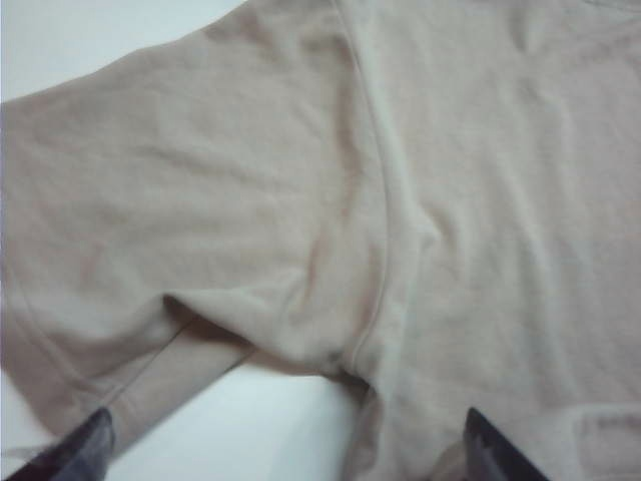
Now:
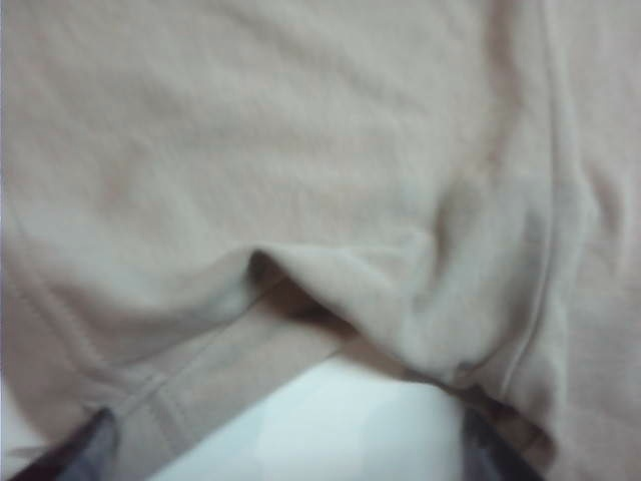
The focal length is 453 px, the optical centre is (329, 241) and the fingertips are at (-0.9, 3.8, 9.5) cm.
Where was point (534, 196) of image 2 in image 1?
[374, 233]
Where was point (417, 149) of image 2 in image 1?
[292, 215]
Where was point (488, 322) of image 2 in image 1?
[348, 323]
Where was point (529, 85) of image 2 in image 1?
[365, 159]
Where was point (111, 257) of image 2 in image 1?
[84, 315]
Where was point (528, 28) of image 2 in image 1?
[362, 120]
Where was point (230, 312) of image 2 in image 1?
[158, 337]
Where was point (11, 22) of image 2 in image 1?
[18, 184]
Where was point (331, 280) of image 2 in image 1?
[217, 307]
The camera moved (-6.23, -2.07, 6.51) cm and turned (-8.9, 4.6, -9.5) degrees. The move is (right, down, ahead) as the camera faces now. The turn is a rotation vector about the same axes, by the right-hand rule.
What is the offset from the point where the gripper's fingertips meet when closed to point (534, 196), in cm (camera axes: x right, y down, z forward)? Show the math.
Same point in image 1: (374, 233)
Lens distortion: small
With the camera's turn undone = (374, 233) rotated by (8.9, -4.6, 9.5) degrees = (345, 167)
Disparity in x = 345 - 534 = -189 px
Pixels from centre = 345 - 329 = 16 px
Depth = (focal length * move right - pixels from centre * move ahead) / disparity = (453 * (-6.23) - 16 * 6.51) / (-189) = (-2822.19 - 104.16) / (-189) = -2926.35 / (-189) = 15.5 cm
Right of the camera = (x - centre x) * depth / focal length = (534 - 329) * 15.5 / 453 = 7.0 cm
Down from the camera = (y - centre y) * depth / focal length = (196 - 241) * 15.5 / 453 = -1.5 cm
From the fingertips = (right, down, depth) - fingertips = (7.0, -1.5, 15.5) - (-0.9, 3.8, 9.5) = (7.9, -5.3, 6.0) cm
Between the fingers? no
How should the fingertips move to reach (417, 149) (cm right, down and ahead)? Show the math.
Same point in image 1: (292, 215)
Lens distortion: small
With the camera's turn undone = (292, 215) rotated by (8.9, -4.6, 9.5) degrees = (265, 134)
Disparity in x = 265 - 417 = -152 px
Pixels from centre = 265 - 329 = -64 px
Depth = (focal length * move right - pixels from centre * move ahead) / disparity = (453 * (-6.23) - (-64) * 6.51) / (-152) = (-2822.19 - (-416.64)) / (-152) = -2405.55 / (-152) = 15.8 cm
Right of the camera = (x - centre x) * depth / focal length = (417 - 329) * 15.8 / 453 = 3.1 cm
Down from the camera = (y - centre y) * depth / focal length = (149 - 241) * 15.8 / 453 = -3.2 cm
From the fingertips = (right, down, depth) - fingertips = (3.1, -3.2, 15.8) - (-0.9, 3.8, 9.5) = (4.0, -7.0, 6.3) cm
Between the fingers? no
